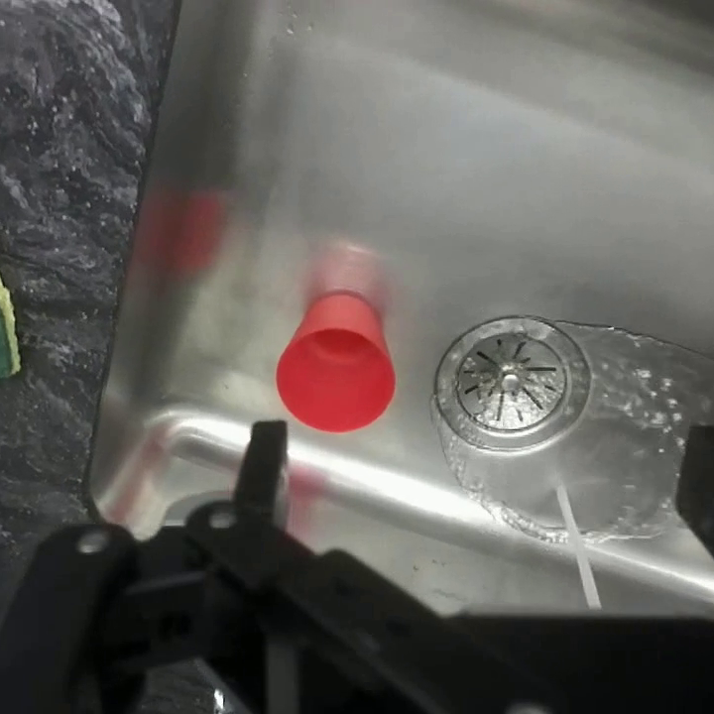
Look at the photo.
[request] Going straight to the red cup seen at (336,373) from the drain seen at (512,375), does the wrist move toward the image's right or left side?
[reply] Left
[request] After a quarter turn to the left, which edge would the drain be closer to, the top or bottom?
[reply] Top
